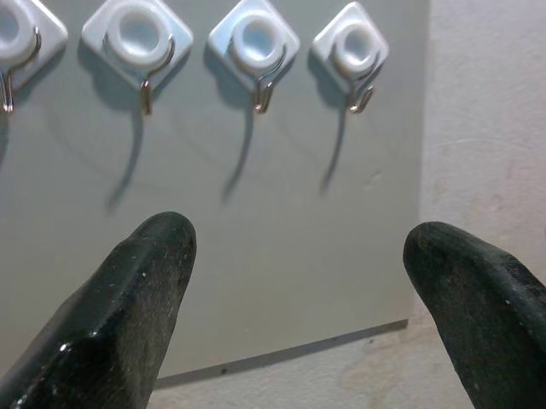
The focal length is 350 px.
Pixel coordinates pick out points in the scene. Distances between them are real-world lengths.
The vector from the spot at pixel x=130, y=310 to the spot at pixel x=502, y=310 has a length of 0.067m.
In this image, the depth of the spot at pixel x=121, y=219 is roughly 0.188m.
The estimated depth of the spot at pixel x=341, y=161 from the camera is 0.226m.
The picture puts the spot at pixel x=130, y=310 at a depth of 0.060m.
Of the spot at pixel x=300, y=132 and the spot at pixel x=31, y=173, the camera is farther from the spot at pixel x=300, y=132.
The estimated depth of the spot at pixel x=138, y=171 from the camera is 0.187m.
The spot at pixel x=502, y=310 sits 0.063m from the camera.
